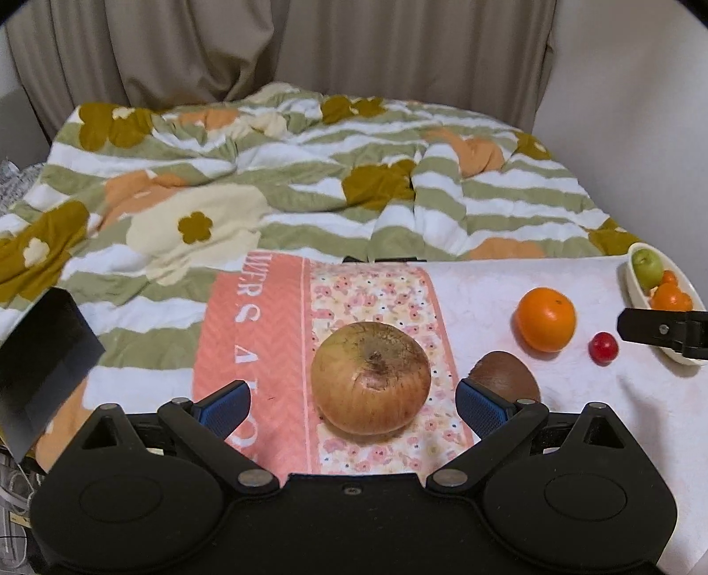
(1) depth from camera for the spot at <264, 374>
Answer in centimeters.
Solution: 22.6cm
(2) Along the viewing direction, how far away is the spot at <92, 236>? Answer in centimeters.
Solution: 54.6cm
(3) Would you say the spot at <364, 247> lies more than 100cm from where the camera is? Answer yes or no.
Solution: no
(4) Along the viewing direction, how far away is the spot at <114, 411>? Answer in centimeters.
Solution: 8.0cm
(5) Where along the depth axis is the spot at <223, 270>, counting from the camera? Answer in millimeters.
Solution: 526mm
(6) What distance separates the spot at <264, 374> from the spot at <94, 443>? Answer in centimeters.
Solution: 15.9cm
